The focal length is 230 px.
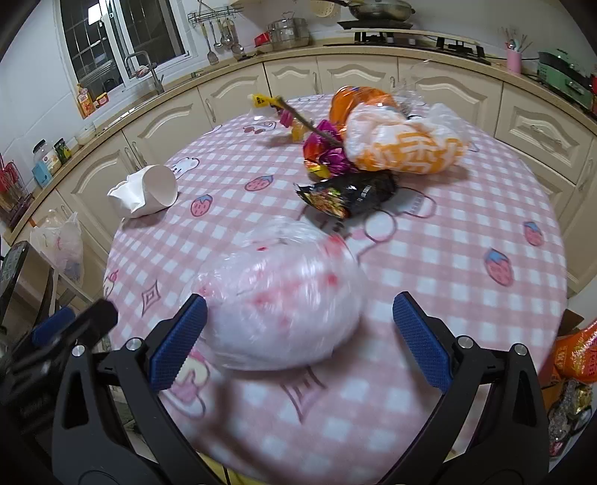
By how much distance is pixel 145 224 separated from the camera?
0.745 feet

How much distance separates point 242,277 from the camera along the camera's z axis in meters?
0.10

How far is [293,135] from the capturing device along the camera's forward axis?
0.28m

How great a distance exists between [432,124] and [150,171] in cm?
29.0

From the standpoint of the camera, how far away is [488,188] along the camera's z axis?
168 mm

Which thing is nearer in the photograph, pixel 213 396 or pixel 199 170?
pixel 213 396

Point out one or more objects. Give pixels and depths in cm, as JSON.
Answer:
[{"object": "table", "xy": [466, 299], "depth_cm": 11.1}, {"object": "pink bag", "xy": [284, 299], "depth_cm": 9.6}]

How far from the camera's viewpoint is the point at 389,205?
0.18 metres

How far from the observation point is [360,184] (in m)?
0.17

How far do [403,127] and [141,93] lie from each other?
5.462 feet

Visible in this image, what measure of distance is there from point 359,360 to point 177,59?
188.0 centimetres

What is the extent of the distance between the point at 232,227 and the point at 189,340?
0.12 m

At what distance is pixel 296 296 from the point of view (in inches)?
3.77

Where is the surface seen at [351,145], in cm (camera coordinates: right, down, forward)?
(3.9, -6.5, 16.5)

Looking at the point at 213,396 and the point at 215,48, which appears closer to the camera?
the point at 213,396

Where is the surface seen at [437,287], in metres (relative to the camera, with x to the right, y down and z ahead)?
(0.086, 0.036, 0.123)

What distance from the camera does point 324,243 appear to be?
0.370 feet

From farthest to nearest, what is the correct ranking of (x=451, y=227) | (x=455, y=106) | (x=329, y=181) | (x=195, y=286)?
(x=455, y=106)
(x=329, y=181)
(x=451, y=227)
(x=195, y=286)
